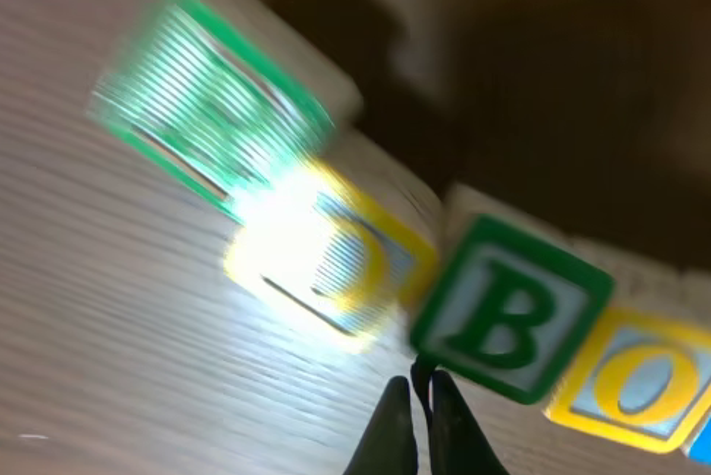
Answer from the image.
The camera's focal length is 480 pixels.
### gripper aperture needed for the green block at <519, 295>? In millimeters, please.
I'd say 30 mm.

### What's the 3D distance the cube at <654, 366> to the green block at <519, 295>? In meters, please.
Approximately 0.032 m.

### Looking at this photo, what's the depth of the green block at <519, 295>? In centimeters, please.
Roughly 8.7 cm from the viewpoint.

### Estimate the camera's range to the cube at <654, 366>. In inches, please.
Close to 3.6 in.

